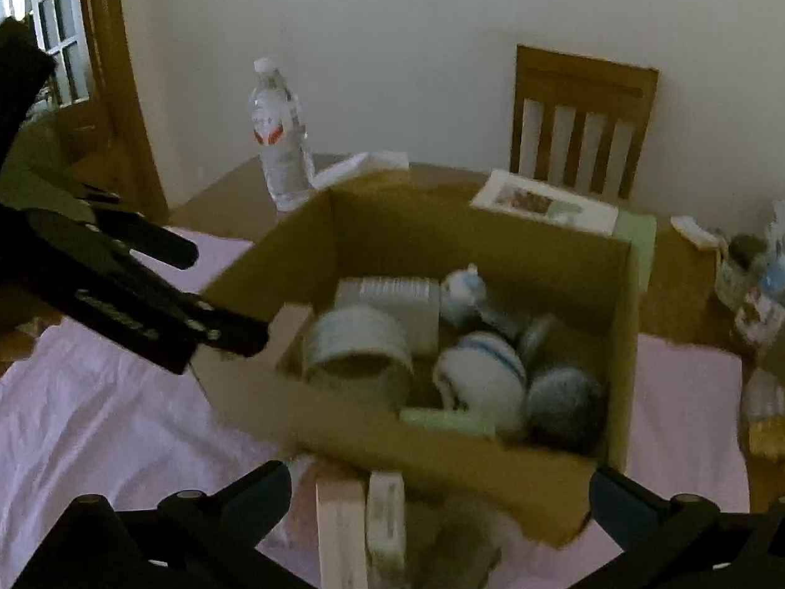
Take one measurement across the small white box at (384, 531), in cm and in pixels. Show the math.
Actual size ≈ 2.1 cm
Edge pixels: (365, 532), (405, 530)
Apparent size = √((405 − 365)² + (532 − 530)²) = 40 px
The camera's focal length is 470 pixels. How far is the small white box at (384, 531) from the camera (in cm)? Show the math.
Distance from the camera = focal length × actual size / apparent size = 470 × 2.1 / 40 = 24.7 cm
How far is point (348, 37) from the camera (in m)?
1.175
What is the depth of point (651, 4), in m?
0.827
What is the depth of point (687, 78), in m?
0.927
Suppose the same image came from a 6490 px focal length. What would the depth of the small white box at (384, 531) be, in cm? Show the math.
Distance from the camera = focal length × actual size / apparent size = 6490 × 2.1 / 40 = 340.7 cm
